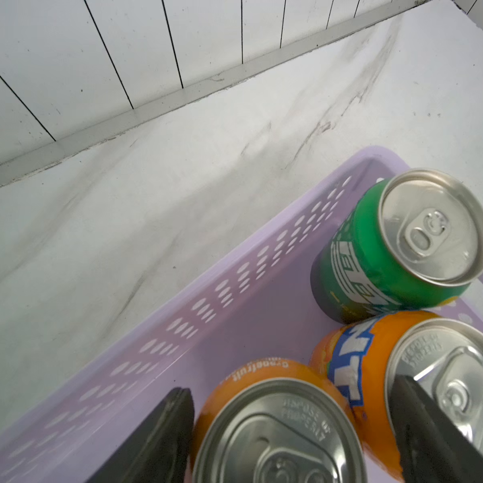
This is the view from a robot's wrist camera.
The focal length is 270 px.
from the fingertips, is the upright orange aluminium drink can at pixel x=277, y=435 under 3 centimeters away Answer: Yes
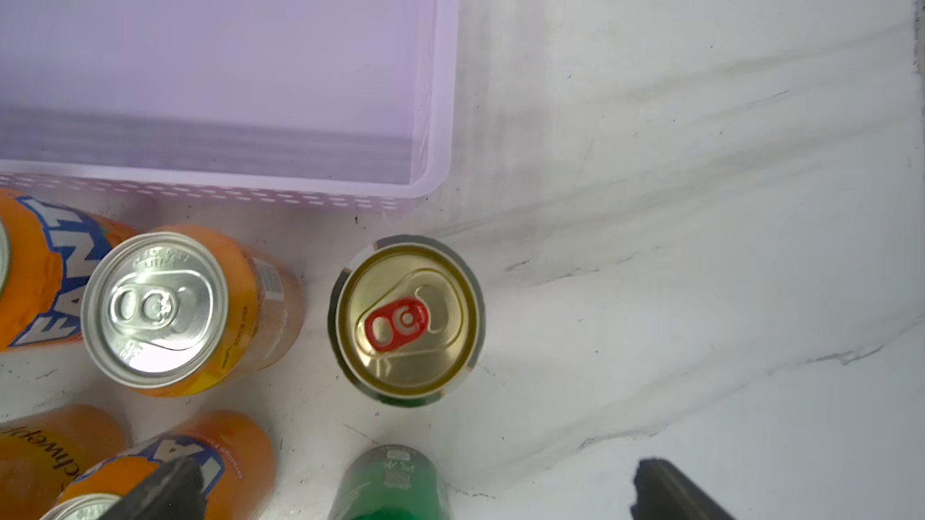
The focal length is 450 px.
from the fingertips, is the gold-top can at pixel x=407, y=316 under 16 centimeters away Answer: Yes
